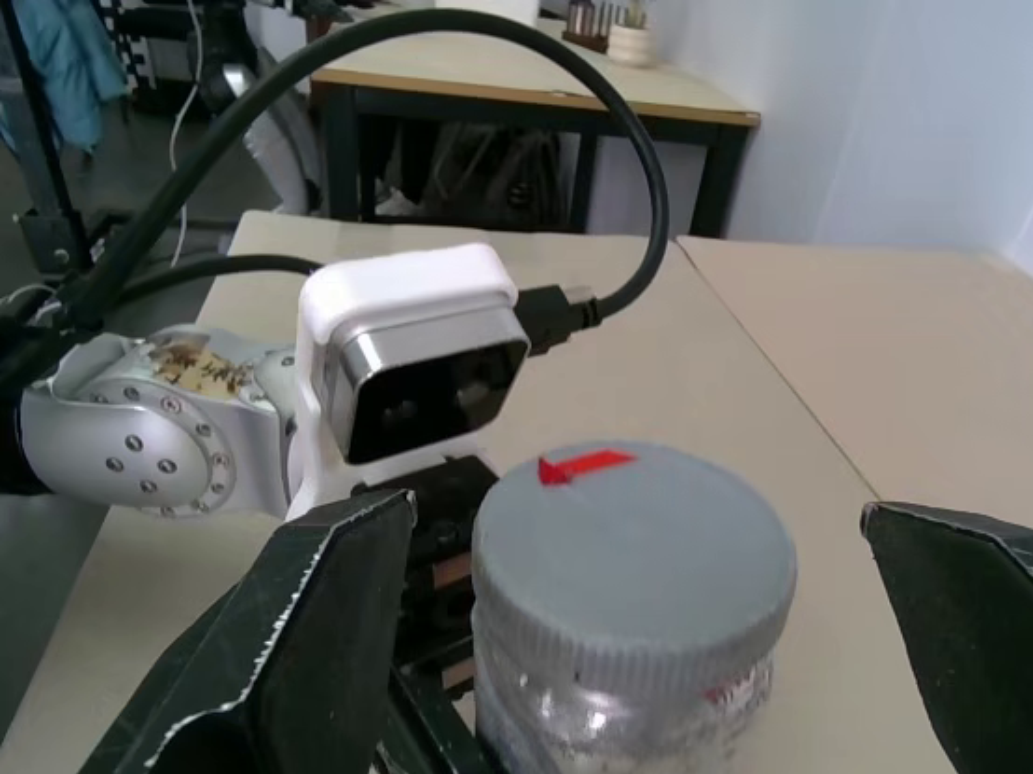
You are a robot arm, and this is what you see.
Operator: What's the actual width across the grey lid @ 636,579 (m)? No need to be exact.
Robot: 0.05 meters.
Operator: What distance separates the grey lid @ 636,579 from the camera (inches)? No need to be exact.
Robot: 4 inches.
